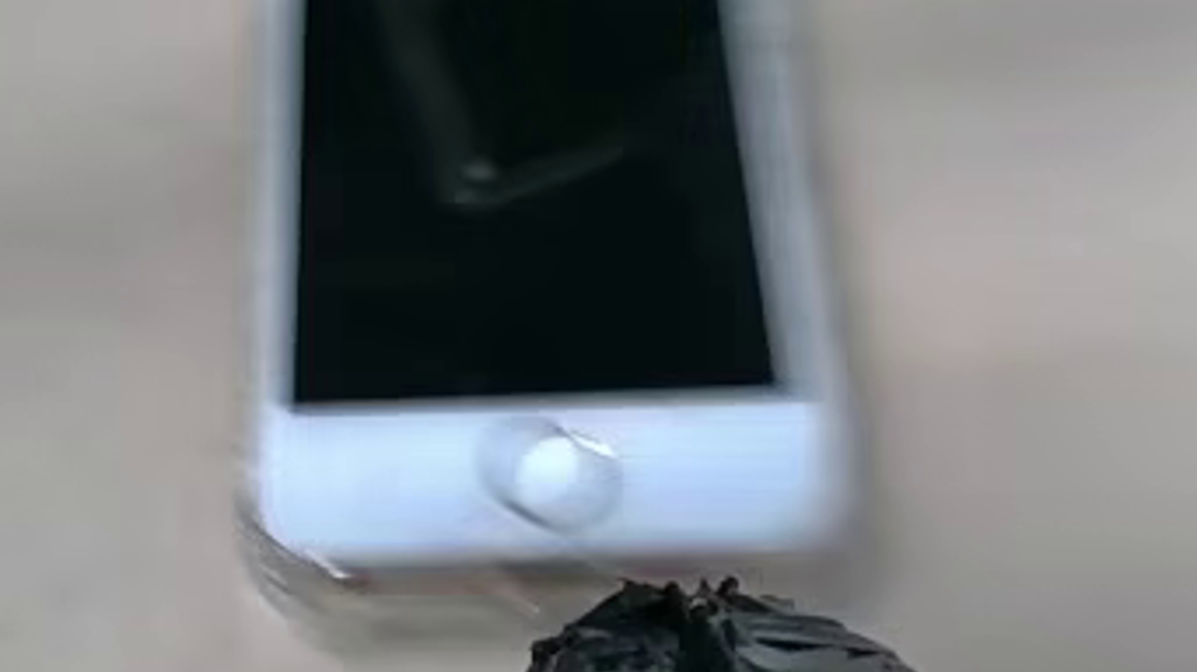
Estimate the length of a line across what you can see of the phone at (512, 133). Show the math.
Physical span ≈ 6.0 cm
Endpoints: (265, 142), (796, 123)
Span in the image = √((796 - 265)² + (142 - 123)²) = 531 px
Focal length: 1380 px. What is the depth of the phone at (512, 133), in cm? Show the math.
Distance = focal length × physical span / span in the image = 1380 × 6.0 / 531 = 15.6 cm
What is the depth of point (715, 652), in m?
0.081
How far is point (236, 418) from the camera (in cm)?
14.3
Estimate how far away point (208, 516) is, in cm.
14.0
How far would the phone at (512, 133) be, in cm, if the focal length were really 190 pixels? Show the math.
Distance = focal length × physical span / span in the image = 190 × 6.0 / 531 = 2.1 cm
